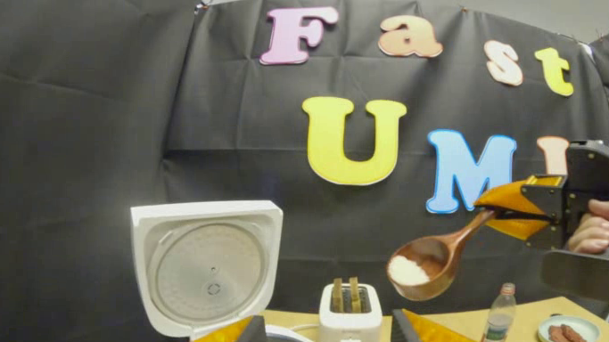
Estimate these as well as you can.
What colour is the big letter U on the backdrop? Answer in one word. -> Yellow
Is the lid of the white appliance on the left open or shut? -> It is open
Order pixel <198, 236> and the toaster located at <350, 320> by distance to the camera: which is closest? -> pixel <198, 236>
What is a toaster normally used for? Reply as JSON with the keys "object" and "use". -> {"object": "toaster", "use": "browning slices of bread"}
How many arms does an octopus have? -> Eight arms
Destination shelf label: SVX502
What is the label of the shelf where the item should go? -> The item should go to the shelf labelled SVX502.
